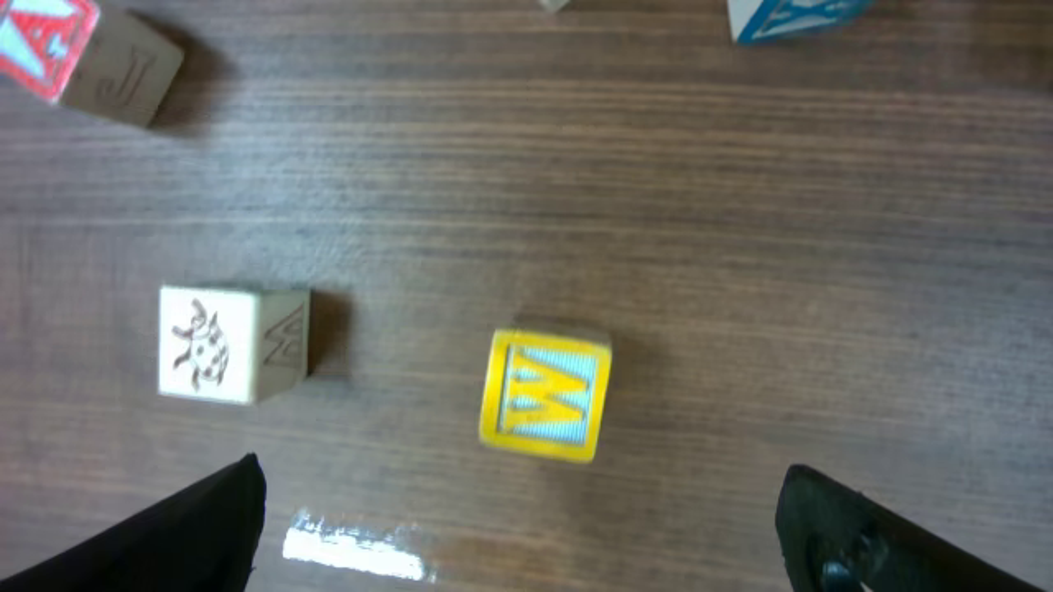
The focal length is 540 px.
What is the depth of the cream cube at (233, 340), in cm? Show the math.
True span ≈ 3.2 cm
Opposite edges: (232, 403), (235, 288)
Span in pixels = √((235 − 232)² + (403 − 288)²) = 115 px
Distance = focal length × true span / span in pixels = 540 × 3.2 / 115 = 15.0 cm
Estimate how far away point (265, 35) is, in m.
0.168
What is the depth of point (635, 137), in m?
0.155
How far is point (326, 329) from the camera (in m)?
0.171
